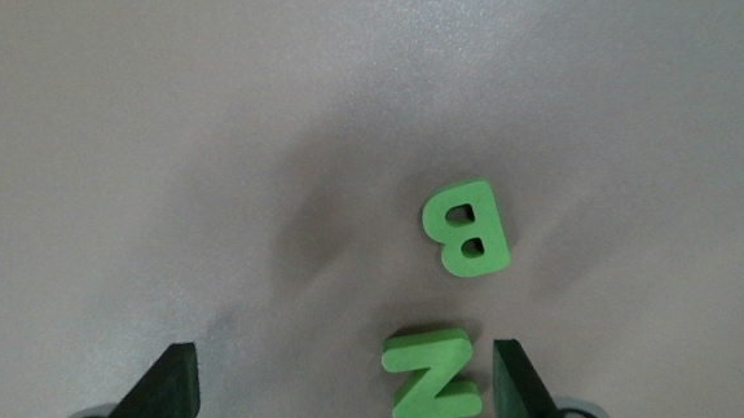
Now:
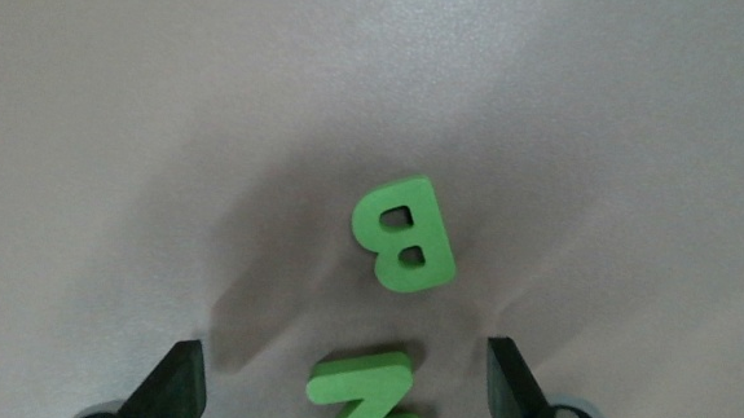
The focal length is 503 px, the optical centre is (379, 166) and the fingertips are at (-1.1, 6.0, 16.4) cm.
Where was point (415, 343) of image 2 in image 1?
[474, 320]
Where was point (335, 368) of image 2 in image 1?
[405, 341]
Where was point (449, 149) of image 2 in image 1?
[500, 152]
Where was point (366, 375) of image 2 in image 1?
[432, 348]
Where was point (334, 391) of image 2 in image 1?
[405, 361]
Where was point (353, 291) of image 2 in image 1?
[421, 274]
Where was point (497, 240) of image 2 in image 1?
[545, 233]
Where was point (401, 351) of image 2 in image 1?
[461, 327]
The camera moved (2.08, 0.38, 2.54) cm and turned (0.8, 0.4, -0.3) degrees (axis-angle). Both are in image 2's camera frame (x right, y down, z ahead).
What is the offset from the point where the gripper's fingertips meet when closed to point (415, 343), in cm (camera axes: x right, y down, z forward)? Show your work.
In image 1: (474, 320)
Lens distortion: small
Without the rotation = (474, 320) rotated by (-0.8, -0.4, 0.3) degrees = (470, 328)
Shift in x = 470 - 415 = 55 px
Pixels from centre = 470 - 379 = 91 px
Depth = (focal length × move right - pixels from centre × move ahead) / shift = (503 × 2.08 - 91 × 2.54) / 55 = (1046.24 - 231.14) / 55 = 815.1 / 55 = 14.8 cm
Right of the camera = (x - centre x) × depth / focal length = (415 - 379) × 14.8 / 503 = 1.1 cm
Down from the camera = (y - centre y) × depth / focal length = (343 - 166) × 14.8 / 503 = 5.2 cm
Offset = (right, down, depth) - fingertips = (1.1, 5.2, 14.8) - (-1.1, 6.0, 16.4) = (2.2, -0.8, -1.6) cm
Between the fingers? maybe
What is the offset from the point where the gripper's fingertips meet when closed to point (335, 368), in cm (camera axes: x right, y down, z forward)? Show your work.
In image 1: (405, 341)
Lens distortion: small
Without the rotation = (405, 341) rotated by (-0.8, -0.4, 0.3) degrees = (401, 349)
Shift in x = 401 - 335 = 66 px
Pixels from centre = 401 - 379 = 22 px
Depth = (focal length × move right - pixels from centre × move ahead) / shift = (503 × 2.08 - 22 × 2.54) / 66 = (1046.24 - 55.88) / 66 = 990.36 / 66 = 15.0 cm
Right of the camera = (x - centre x) × depth / focal length = (335 - 379) × 15.0 / 503 = -1.3 cm
Down from the camera = (y - centre y) × depth / focal length = (368 - 166) × 15.0 / 503 = 6.0 cm
Offset = (right, down, depth) - fingertips = (-1.3, 6.0, 15.0) - (-1.1, 6.0, 16.4) = (-0.2, 0.0, -1.4) cm
Between the fingers? yes
